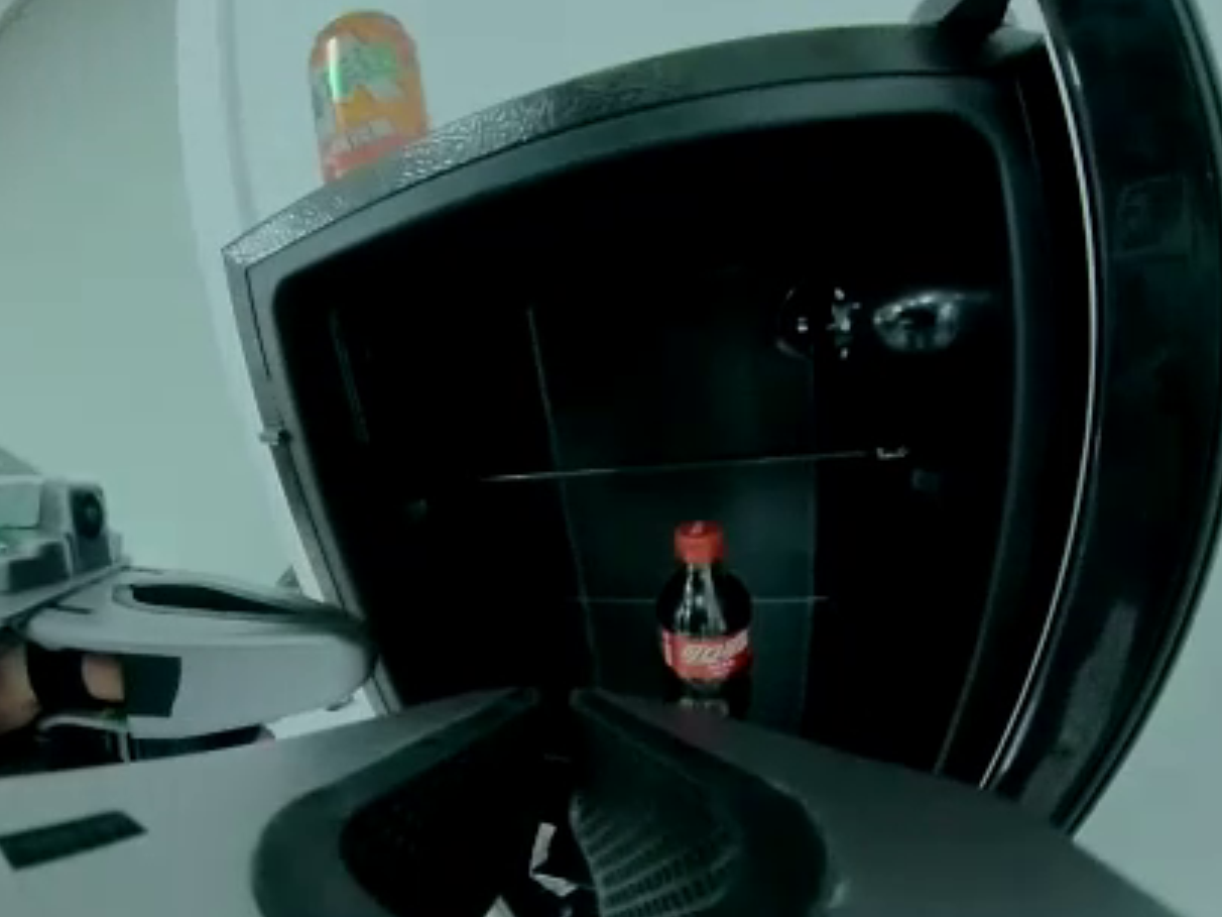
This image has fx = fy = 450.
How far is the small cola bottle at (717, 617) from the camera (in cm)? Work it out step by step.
Physical size ≈ 6.0 cm
Endpoints: (657, 617), (751, 617)
Size in the image = 751 - 657 = 94 px
Depth = focal length · physical size / size in the image = 450 · 6.0 / 94 = 28.7 cm
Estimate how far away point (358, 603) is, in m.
0.255
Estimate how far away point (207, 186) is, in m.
0.528
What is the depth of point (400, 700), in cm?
27.6
